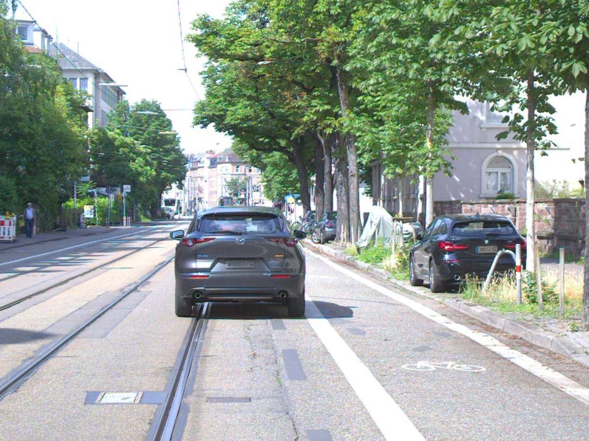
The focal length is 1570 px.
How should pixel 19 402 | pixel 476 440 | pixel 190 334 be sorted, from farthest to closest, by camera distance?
pixel 190 334, pixel 19 402, pixel 476 440

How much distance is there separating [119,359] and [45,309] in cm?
772

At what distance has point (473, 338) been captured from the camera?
18.1 metres

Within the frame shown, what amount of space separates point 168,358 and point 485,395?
3.85 m

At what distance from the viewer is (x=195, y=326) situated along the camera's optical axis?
19291mm

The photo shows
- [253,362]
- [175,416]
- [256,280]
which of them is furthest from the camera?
[256,280]

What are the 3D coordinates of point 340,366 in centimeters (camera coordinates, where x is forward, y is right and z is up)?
(1464, 43, -136)

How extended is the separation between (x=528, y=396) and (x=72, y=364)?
178 inches

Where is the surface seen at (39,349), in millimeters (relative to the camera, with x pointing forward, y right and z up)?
(16370, -2678, -1348)

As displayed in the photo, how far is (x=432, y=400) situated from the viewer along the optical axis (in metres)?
12.3

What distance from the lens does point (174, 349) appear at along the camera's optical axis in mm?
16300

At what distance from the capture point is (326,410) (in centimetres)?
1149

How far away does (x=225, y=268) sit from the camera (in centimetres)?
2036

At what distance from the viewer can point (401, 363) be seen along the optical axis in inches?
597

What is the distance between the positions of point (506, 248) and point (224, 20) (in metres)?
33.7

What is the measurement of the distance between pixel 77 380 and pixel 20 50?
56946 millimetres

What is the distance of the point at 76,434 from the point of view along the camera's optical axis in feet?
33.1

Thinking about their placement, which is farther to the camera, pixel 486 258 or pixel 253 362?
pixel 486 258

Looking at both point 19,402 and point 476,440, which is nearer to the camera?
point 476,440

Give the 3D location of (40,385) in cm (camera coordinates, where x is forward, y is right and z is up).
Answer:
(1298, -212, -136)

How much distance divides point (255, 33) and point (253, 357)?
148 feet

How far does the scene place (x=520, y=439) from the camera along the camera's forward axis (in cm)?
1032

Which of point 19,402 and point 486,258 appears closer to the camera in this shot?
point 19,402
